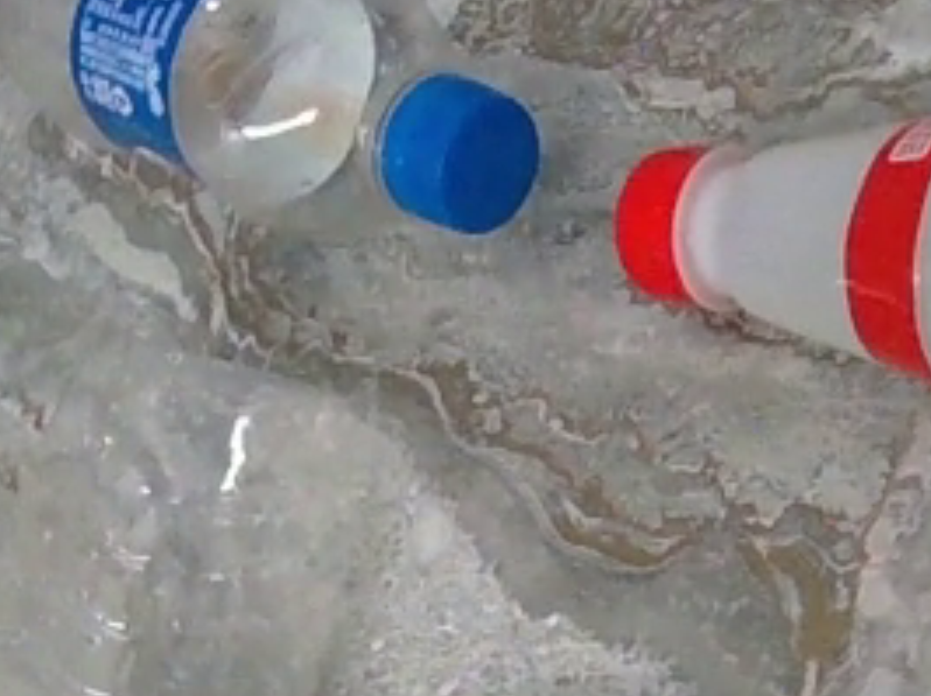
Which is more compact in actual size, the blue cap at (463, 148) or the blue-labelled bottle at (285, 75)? The blue cap
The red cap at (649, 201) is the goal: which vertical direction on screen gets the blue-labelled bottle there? Down
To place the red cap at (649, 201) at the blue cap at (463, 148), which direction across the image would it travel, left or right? Left
